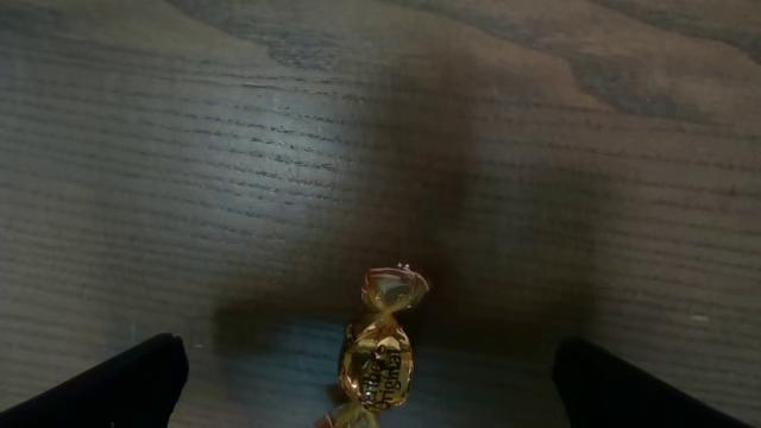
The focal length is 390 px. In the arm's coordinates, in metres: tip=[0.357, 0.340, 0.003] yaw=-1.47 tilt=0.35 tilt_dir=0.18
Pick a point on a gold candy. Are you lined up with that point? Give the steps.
Gold candy: pixel (378, 354)
Going straight down, the gripper lands at: (379, 332)
Gap right in the picture ≈ -0.001 m
Gap up in the picture ≈ -0.006 m
Picture right, in the arm's axes = (cos(yaw), sin(yaw)) = (cos(-1.47), sin(-1.47)) = (0.101, -0.995)
Picture up, in the arm's axes = (-sin(yaw), cos(yaw)) = (0.995, 0.101)
Move = gap right · picture right + gap up · picture up = -0.001 · (0.101, -0.995) + (-0.006) · (0.995, 0.101) = (-0.006, 0.000) m
New position = tip + move = (0.357, 0.340) + (-0.006, 0.000) = (0.351, 0.340) m
Distance to move = √((-0.006)² + 0.000²) = 0.006 m
Lined up (within 0.02 m)? 0.006 < 0.02, so yes
